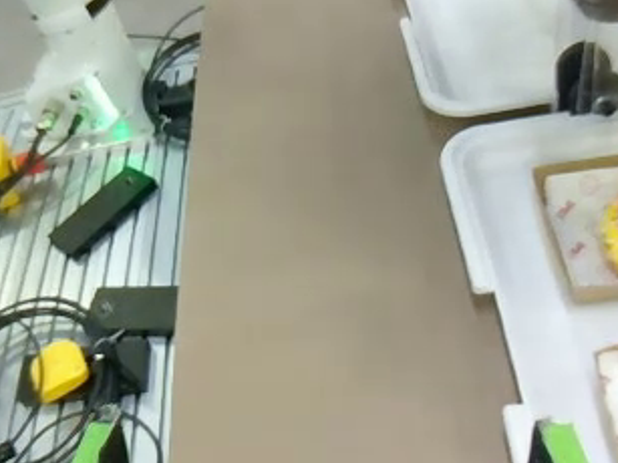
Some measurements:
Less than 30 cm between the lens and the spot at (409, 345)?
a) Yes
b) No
b
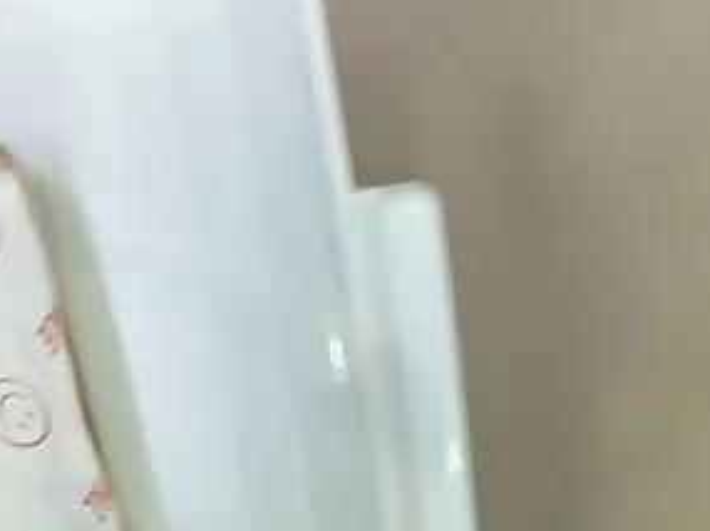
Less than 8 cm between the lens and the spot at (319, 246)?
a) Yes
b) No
b
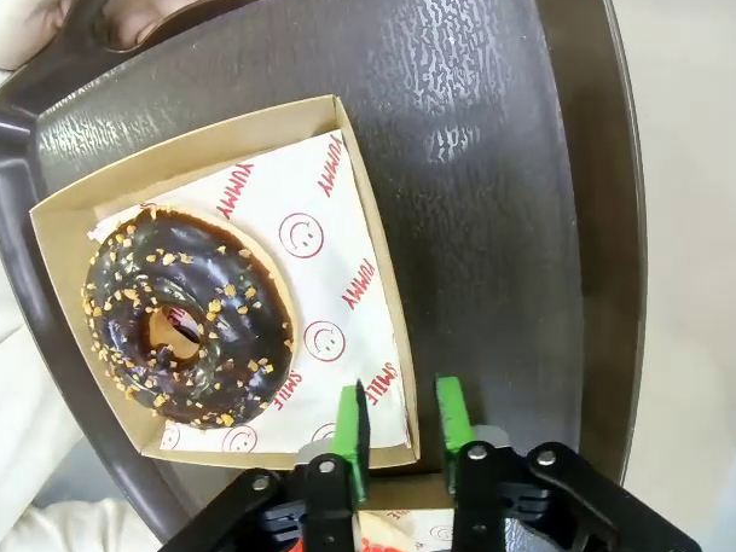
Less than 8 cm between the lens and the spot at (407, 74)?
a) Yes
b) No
b
